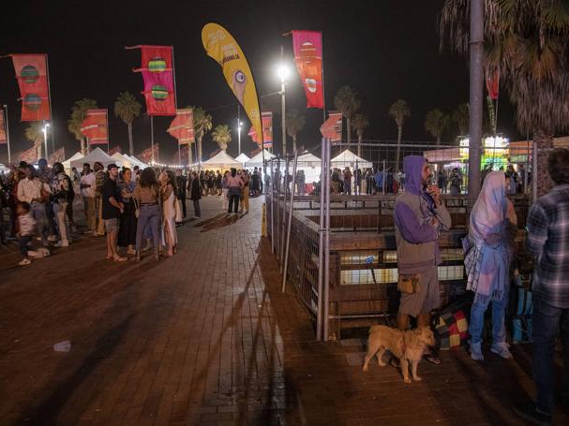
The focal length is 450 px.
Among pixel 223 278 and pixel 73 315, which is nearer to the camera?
pixel 73 315

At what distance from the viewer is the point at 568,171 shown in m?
3.20

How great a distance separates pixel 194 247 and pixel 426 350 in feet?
24.3

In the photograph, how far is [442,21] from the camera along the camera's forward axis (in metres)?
9.02

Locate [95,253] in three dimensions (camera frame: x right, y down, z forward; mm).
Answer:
(-4244, 903, 10039)

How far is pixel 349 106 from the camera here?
68.1m

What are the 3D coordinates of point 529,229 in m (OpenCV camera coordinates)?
(1.77, 0.12, 3.27)

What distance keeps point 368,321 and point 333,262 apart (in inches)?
36.7

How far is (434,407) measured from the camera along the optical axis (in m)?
3.57

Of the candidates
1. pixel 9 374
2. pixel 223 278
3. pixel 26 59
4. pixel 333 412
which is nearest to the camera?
pixel 333 412

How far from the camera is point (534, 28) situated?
1000cm

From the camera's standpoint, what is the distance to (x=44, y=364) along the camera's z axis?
171 inches

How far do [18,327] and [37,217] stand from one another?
5190 millimetres

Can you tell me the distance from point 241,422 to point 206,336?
181cm

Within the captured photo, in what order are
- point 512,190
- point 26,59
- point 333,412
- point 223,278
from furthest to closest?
point 26,59 > point 512,190 > point 223,278 > point 333,412

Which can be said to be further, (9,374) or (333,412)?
(9,374)

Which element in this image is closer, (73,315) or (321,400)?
(321,400)

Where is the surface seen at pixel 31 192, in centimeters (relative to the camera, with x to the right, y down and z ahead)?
(-543, -44, 959)

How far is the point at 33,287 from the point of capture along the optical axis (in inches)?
282

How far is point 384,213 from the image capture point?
34.0ft

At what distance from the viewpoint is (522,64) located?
10.4 meters

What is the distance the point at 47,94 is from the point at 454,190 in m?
16.9

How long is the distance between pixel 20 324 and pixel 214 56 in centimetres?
746
